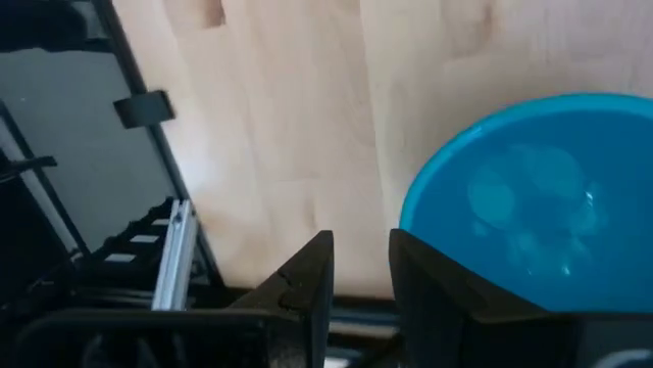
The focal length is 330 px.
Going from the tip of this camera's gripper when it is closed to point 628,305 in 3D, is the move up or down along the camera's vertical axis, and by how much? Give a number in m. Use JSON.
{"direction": "down", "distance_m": 0.048}

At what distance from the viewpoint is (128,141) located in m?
0.304

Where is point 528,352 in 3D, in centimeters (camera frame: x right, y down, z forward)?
(2.6, 2.2, 4.3)

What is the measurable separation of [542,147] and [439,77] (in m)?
0.078

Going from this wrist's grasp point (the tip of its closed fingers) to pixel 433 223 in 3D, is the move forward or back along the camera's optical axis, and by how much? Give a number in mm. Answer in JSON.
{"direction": "forward", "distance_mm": 99}

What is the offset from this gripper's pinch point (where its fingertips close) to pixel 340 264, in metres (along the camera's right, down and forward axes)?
(0.002, 0.053, 0.193)

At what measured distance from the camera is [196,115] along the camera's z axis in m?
0.273

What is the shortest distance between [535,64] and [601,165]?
69mm

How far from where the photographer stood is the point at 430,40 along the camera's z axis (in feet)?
0.655

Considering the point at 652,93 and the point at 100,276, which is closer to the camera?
the point at 652,93

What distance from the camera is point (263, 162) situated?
0.902 ft

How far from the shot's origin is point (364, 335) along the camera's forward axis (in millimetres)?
323

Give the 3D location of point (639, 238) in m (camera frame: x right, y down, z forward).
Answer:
(0.174, 0.029, 0.182)

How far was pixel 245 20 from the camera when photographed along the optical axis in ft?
0.740

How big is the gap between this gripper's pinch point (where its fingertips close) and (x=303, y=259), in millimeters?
33

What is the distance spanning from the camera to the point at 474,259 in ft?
0.743

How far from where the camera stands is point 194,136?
28.3cm

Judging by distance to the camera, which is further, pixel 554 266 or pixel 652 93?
pixel 554 266

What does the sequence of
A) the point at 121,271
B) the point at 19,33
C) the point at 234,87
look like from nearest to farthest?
the point at 234,87 → the point at 19,33 → the point at 121,271

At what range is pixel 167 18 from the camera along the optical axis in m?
0.241

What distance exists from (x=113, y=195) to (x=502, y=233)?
36.9 centimetres

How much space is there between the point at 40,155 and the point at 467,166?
1.379 feet

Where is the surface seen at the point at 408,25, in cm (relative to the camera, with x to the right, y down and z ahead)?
(5.0, -9.8, 19.9)

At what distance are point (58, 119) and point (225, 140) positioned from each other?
7.17 inches

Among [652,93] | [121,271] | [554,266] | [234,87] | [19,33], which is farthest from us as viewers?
[121,271]

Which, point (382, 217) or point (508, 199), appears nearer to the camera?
point (508, 199)

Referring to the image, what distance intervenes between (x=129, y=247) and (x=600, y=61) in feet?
1.478
